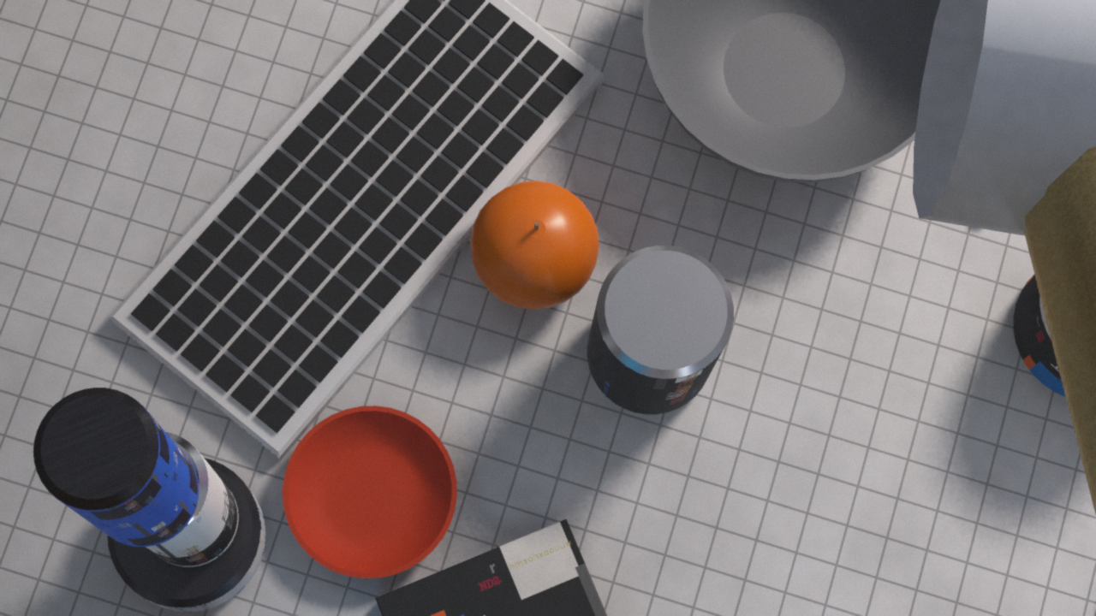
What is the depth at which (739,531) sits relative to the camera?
1.147m

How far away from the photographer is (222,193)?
117.1 cm

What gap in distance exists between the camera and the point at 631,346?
1.059 metres

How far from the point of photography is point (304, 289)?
115.9 centimetres

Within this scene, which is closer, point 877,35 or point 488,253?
point 488,253

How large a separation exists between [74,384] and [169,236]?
10.3 centimetres

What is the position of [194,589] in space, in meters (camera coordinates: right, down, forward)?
(-0.195, 0.155, 1.094)

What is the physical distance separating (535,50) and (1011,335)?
33.2 cm

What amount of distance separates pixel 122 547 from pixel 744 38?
0.479 meters

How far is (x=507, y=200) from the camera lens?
112.7 cm

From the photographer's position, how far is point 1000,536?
1.152 meters

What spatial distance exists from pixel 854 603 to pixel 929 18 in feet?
1.140

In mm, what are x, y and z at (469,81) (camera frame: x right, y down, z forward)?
(-47, -136, 1190)

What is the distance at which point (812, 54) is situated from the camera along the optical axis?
47.85 inches

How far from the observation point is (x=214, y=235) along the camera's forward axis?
1.162 meters
